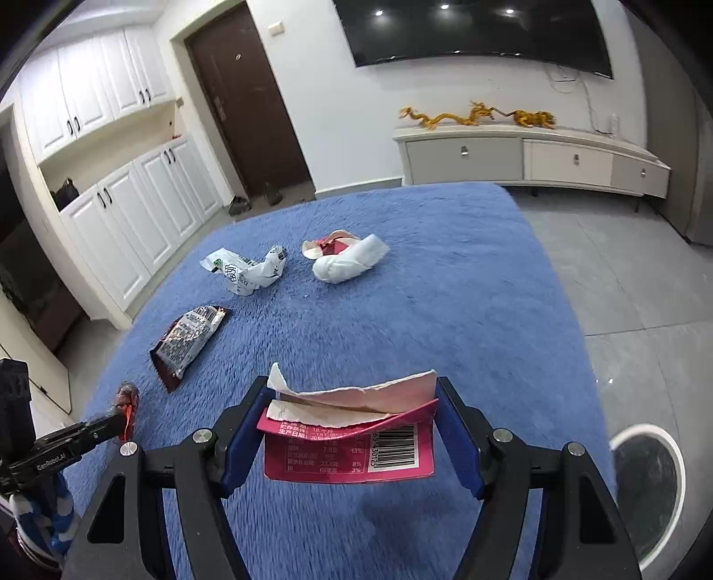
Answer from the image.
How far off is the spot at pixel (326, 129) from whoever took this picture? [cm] 138cm
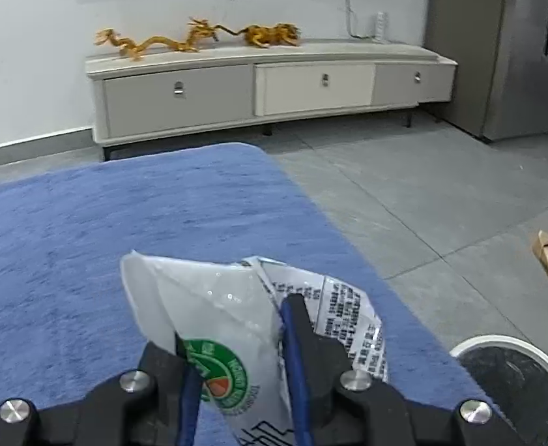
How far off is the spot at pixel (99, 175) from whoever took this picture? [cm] 50cm
